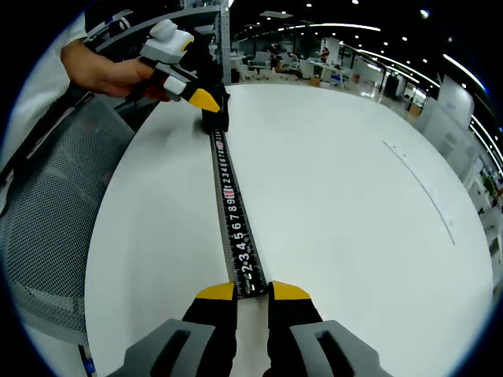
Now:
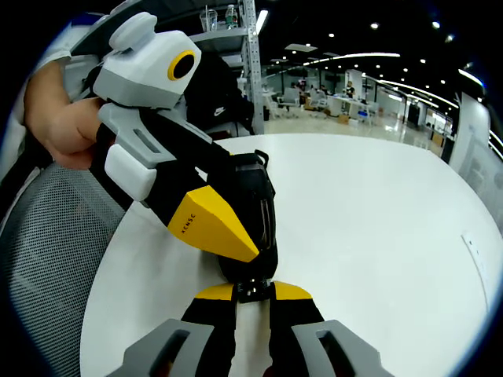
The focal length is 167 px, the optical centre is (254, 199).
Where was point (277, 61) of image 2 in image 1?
[250, 26]
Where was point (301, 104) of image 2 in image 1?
[272, 66]
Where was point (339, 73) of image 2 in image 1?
[315, 39]
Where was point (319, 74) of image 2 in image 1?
[294, 39]
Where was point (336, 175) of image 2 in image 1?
[275, 100]
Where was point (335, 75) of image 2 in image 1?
[310, 41]
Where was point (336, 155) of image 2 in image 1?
[280, 92]
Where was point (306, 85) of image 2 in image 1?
[279, 49]
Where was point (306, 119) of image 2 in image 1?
[277, 81]
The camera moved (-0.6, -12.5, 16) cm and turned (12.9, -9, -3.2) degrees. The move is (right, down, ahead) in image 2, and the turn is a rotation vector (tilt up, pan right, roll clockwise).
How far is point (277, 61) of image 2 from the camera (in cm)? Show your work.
Match in image 1: (250, 26)
Lens distortion: too large to triangulate
Estimated depth ≈ 404.1 cm
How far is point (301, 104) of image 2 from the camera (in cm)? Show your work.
Match in image 1: (272, 66)
Lens distortion: too large to triangulate
Estimated depth ≈ 413.6 cm
